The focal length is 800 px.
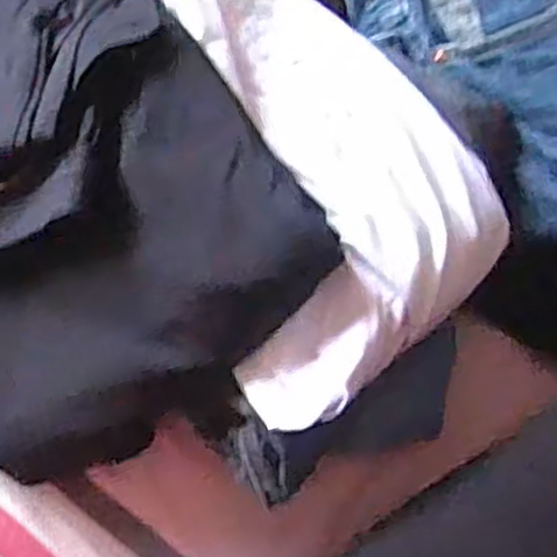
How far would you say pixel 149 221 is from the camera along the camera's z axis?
0.469m

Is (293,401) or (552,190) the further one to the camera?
(552,190)

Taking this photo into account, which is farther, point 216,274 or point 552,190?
point 552,190

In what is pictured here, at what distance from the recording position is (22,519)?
0.513m

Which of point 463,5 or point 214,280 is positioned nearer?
point 214,280

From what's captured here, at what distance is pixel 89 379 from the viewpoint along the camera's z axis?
49.1 centimetres

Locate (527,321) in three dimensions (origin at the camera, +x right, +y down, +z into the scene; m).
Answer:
(0.171, 0.028, 0.578)

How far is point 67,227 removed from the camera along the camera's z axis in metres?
0.480

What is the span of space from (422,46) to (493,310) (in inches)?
7.60

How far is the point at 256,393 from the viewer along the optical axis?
18.34 inches

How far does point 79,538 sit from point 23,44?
1.054 ft

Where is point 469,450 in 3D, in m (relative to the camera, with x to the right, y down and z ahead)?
(0.121, 0.109, 0.539)

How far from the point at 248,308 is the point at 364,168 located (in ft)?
0.367

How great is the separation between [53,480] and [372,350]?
22.7 cm

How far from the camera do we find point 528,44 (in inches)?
20.50

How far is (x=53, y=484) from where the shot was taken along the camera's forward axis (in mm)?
518

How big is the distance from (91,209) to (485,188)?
246 millimetres

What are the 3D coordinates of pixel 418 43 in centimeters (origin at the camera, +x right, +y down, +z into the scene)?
(9.8, -16.4, 55.9)

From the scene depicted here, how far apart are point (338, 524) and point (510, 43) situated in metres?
0.335

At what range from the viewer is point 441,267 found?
478 millimetres

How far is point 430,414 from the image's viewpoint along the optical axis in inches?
21.34
